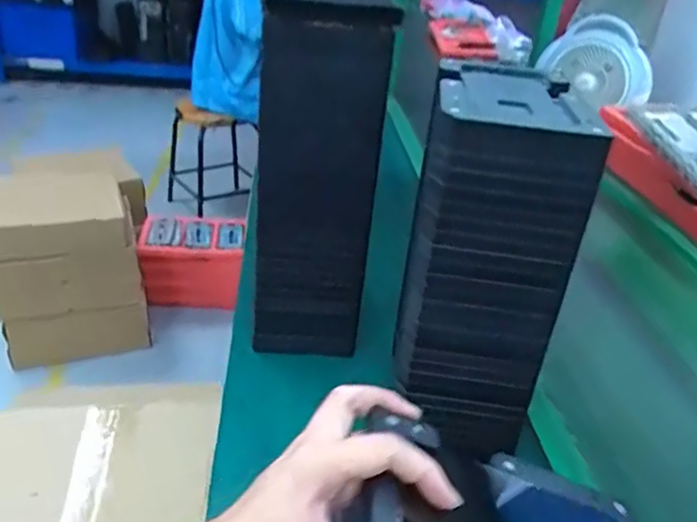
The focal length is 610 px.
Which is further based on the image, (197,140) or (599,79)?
(197,140)

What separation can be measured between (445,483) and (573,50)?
1.44 m

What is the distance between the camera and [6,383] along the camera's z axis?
5.156 feet

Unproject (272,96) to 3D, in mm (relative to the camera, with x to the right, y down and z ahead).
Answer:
(-70, -151, 560)

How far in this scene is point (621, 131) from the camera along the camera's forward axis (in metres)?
1.15

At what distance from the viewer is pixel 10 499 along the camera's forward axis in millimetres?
783

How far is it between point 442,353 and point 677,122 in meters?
0.90

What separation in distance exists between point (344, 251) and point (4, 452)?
0.53 meters

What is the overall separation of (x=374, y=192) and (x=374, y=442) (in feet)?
1.08

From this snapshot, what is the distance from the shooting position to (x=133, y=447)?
2.681 feet

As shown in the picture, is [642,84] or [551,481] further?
[642,84]

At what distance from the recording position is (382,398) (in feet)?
1.24

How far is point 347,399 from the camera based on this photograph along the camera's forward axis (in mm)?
364

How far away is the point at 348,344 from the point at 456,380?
0.21 meters

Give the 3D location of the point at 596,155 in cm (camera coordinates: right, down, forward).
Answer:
(16.4, -7.0, 40.4)

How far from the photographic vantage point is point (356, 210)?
0.62 metres

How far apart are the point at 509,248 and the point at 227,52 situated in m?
2.55

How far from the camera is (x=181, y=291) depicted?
206.0 cm

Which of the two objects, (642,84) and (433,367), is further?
(642,84)

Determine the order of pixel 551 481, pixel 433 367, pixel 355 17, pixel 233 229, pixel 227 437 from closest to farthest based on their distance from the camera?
1. pixel 551 481
2. pixel 433 367
3. pixel 355 17
4. pixel 227 437
5. pixel 233 229

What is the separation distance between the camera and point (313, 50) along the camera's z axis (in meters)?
0.56

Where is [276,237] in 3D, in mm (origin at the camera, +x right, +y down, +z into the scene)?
(-73, -24, 616)

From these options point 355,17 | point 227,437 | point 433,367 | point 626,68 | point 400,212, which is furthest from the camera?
point 626,68
